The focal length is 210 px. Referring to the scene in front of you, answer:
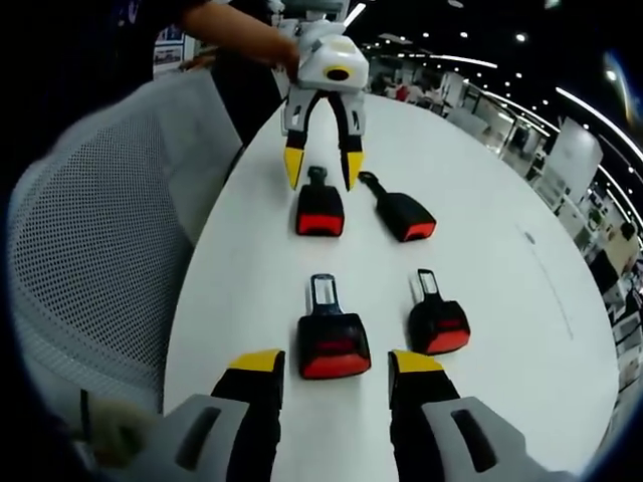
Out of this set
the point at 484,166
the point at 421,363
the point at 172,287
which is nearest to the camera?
the point at 421,363

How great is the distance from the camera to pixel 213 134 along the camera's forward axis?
0.29m

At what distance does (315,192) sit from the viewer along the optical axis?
0.24 metres

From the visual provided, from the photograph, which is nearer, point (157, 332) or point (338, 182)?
point (157, 332)

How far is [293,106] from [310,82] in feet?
0.12

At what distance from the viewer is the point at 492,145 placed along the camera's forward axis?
364.1cm

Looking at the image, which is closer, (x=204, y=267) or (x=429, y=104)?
(x=204, y=267)

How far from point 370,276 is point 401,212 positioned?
0.09m

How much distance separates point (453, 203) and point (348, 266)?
26.6 cm

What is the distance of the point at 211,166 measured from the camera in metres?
0.28

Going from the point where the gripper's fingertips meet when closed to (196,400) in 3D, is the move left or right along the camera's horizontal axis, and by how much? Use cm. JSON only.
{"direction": "left", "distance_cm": 4.9}

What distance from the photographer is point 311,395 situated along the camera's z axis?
133 mm

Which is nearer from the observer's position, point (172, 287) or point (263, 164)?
point (172, 287)

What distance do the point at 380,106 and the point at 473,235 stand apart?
3.051 feet

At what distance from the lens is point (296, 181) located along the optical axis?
239 millimetres

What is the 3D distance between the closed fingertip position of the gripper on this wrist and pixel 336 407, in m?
0.06

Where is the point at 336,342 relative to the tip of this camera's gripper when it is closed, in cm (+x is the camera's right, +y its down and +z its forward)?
(0.1, 0.2, 1.0)

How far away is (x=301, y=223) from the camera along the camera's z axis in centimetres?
21.8

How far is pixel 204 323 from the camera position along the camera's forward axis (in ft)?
0.51

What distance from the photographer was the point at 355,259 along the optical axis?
223 millimetres

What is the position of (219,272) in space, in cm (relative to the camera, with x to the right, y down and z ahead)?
(-10.6, 2.3, 18.9)

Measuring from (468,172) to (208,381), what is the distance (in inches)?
27.43

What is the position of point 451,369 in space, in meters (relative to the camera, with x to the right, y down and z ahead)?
(0.116, 0.112, 0.153)

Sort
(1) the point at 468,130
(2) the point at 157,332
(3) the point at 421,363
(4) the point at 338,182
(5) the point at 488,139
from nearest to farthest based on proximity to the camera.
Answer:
(3) the point at 421,363, (2) the point at 157,332, (4) the point at 338,182, (1) the point at 468,130, (5) the point at 488,139

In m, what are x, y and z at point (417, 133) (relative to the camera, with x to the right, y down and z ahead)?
(0.326, -0.424, 0.647)

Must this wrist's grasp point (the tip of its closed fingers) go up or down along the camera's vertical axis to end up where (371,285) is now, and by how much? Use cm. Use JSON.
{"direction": "up", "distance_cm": 2.6}

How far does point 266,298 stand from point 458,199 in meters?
0.38
